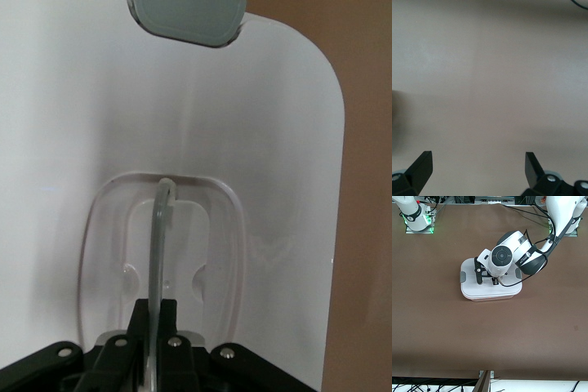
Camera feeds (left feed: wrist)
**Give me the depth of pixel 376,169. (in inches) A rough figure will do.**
Pixel 376,169 has a depth from the camera of 16 in.

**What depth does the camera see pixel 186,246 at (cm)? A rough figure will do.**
The distance from the camera to pixel 186,246 is 20 cm.

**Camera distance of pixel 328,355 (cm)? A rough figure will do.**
The range from the camera to pixel 328,355 is 40 cm.

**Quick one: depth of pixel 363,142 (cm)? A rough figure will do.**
From the viewpoint of this photo, pixel 363,142 is 39 cm away.

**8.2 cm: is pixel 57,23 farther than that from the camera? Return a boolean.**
true

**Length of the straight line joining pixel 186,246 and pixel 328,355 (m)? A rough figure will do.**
As the crow flies, pixel 186,246 to pixel 328,355 is 0.31 m.

